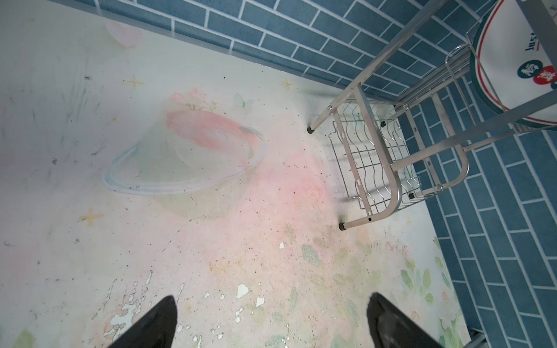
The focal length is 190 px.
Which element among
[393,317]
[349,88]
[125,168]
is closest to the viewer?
[393,317]

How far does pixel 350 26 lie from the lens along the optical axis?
44.5cm

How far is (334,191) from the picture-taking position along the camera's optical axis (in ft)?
1.480

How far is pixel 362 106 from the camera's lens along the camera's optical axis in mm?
338

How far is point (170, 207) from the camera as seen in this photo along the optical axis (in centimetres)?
29.6

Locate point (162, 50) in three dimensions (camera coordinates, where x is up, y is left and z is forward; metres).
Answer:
(0.237, 0.205, 0.362)

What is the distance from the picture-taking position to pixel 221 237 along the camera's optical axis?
31.6cm

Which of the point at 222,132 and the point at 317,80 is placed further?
the point at 317,80

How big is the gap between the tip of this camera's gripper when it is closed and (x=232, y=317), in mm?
245

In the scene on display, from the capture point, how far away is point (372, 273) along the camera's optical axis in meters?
0.433

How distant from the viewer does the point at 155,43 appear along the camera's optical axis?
14.16 inches

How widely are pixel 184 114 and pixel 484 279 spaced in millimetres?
850

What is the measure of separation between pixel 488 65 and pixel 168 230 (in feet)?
1.545

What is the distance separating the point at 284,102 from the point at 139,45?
29.1 centimetres

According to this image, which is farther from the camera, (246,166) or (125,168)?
(246,166)

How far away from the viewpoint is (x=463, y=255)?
580 mm

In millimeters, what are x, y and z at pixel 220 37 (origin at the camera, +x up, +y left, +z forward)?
(307, 115, 429)

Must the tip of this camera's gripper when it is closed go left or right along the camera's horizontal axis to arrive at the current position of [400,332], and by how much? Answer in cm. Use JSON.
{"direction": "right", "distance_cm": 4.6}

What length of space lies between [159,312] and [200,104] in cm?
35.6

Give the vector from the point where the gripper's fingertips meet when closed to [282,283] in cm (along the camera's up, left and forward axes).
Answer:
(-10.8, -1.8, 24.4)

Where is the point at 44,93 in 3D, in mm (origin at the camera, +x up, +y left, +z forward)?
(121, 313, 269)

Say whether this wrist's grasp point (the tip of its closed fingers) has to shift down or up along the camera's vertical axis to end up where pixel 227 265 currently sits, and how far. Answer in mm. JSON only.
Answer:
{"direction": "down", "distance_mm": 67}

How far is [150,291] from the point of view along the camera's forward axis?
25.9 centimetres

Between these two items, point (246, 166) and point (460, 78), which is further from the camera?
point (460, 78)

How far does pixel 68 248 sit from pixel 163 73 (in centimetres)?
28.8

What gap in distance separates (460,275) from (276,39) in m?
0.807

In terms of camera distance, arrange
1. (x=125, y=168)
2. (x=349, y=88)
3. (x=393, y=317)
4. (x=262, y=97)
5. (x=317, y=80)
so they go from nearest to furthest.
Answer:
1. (x=393, y=317)
2. (x=125, y=168)
3. (x=349, y=88)
4. (x=262, y=97)
5. (x=317, y=80)
